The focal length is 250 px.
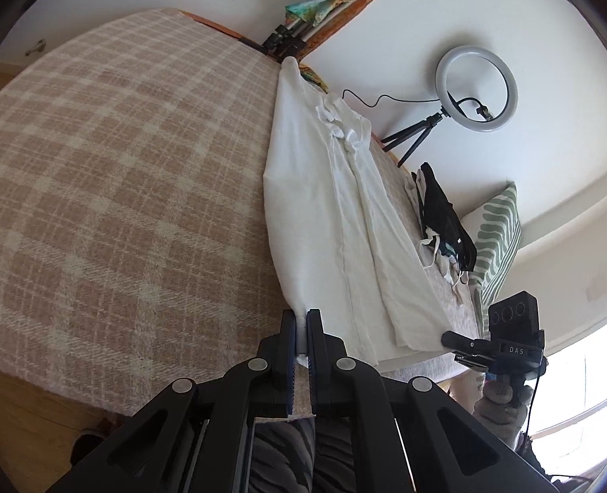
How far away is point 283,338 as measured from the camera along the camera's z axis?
9.7 centimetres

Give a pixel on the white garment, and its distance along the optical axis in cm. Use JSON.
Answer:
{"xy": [326, 212], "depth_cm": 24.2}

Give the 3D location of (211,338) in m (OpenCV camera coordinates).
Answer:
(-0.050, 0.050, 0.120)

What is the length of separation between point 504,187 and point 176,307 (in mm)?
1187

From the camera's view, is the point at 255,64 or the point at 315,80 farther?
the point at 315,80

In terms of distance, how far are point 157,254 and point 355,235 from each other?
0.199m

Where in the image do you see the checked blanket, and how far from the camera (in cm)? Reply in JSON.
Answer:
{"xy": [127, 188], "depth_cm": 11.9}

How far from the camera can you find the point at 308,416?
14.1 centimetres

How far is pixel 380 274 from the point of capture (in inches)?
10.24

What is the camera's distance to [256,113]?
0.250 m

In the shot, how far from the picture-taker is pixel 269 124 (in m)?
0.255

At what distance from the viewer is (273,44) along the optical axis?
374 mm

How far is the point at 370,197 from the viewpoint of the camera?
331mm

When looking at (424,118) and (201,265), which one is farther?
(424,118)

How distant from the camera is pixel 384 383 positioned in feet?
0.235

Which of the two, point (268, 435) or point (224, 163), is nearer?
point (268, 435)

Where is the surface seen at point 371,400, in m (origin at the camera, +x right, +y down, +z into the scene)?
(0.020, 0.045, 0.059)

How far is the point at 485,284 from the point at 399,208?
0.868m

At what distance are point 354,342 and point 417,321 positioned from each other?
9.7cm
